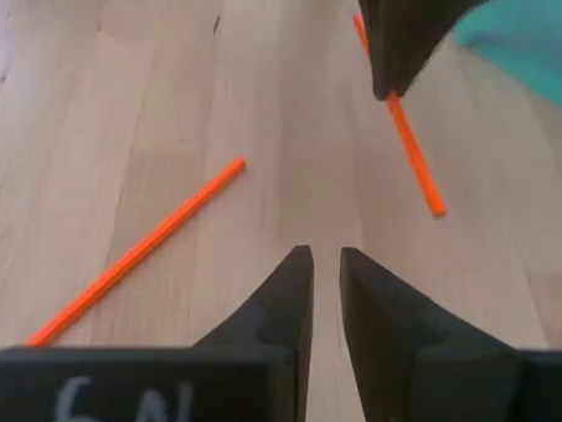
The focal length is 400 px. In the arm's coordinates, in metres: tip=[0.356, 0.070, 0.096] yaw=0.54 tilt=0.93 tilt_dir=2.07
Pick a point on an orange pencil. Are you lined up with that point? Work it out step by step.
Orange pencil: at (114, 273)
Going straight down, the gripper lands at: (302, 356)
Gap right in the image ≈ -0.098 m
Gap up in the image ≈ 0.038 m
Image right, in the arm's axes = (cos(yaw), sin(yaw)) = (cos(0.54), sin(0.54)) = (0.858, 0.514)
Image up, in the arm's axes = (-sin(yaw), cos(yaw)) = (-0.514, 0.858)
Move = gap right × image right + gap up × image up = -0.098 × (0.858, 0.514) + 0.038 × (-0.514, 0.858) = (-0.104, -0.018) m
New position = tip + move = (0.356, 0.070) + (-0.104, -0.018) = (0.252, 0.052) m
Distance to move = √((-0.104)² + (-0.018)²) = 0.106 m
Lined up (within 0.02 m)? 0.106 ≥ 0.02, so no
